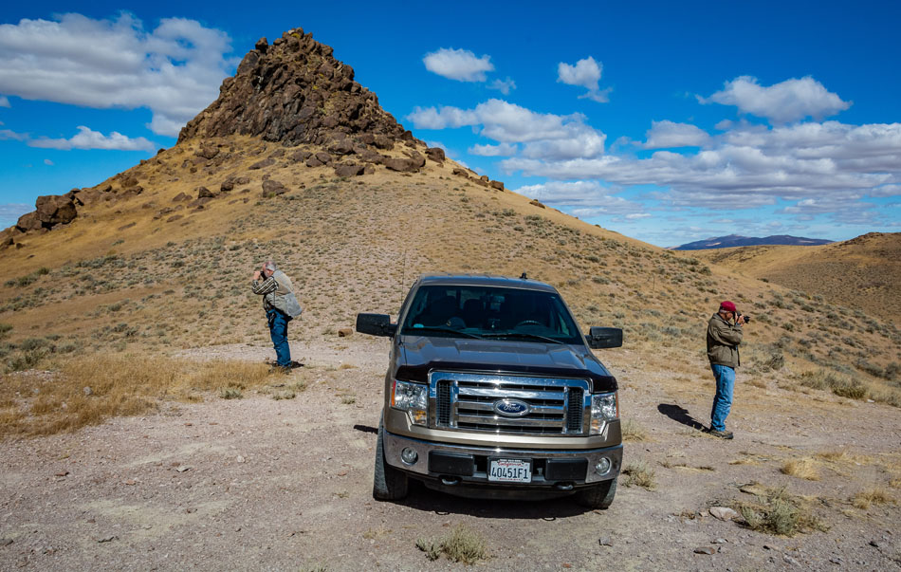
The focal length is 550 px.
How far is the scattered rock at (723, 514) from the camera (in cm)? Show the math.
Edge pixels: (708, 511), (738, 516)
True size ≈ 25.3 cm
Size in pixels = √((738 − 708)² + (516 − 511)²) = 30 px
Depth = focal length × true size / size in pixels = 550 × 25.3 / 30 = 463.8 cm
